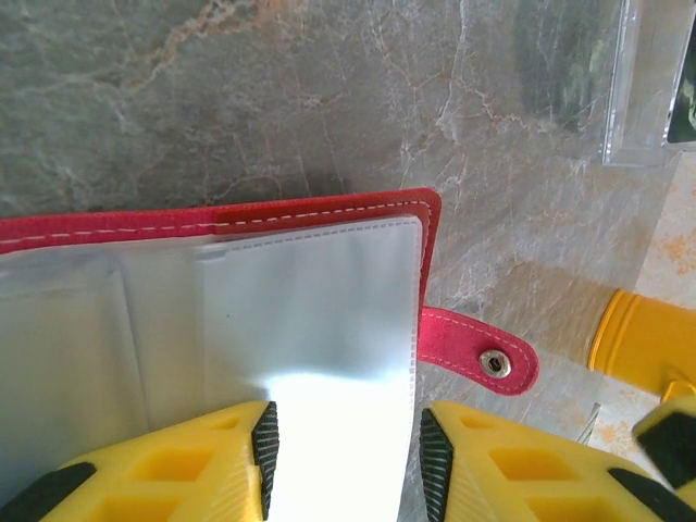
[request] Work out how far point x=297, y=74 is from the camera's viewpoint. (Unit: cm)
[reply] Approximately 8.6 cm
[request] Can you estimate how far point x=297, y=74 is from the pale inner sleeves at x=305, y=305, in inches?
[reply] Approximately 1.8 in
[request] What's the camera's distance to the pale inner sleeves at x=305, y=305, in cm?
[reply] Approximately 8.9 cm
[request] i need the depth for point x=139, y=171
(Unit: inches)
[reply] Approximately 2.8 in
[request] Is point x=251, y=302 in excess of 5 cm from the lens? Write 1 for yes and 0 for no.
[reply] 1
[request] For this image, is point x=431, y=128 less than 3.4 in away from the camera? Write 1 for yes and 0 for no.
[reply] 0
